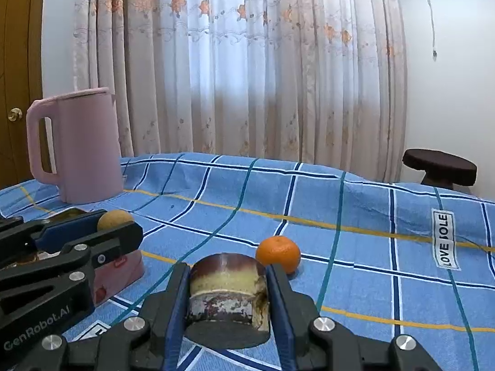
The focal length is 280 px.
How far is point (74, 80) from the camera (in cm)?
87.4
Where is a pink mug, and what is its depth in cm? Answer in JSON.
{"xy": [87, 175], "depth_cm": 47.8}
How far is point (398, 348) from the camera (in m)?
0.060
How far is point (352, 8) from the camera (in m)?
1.460
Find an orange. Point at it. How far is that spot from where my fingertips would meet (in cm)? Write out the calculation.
Where the fingertips would meet: at (227, 275), depth: about 12.9 cm
Orange: at (277, 249), depth: about 27.3 cm
Forward = object depth - fingertip depth = 27.3 - 12.9 = 14.4 cm
Right of the fingertips: about 5.0 cm
Down from the fingertips: about 1.5 cm
Straight-line distance = sqrt(forward^2 + right^2 + down^2) = sqrt(14.4^2 + 5.0^2 + 1.5^2) = 15.3 cm
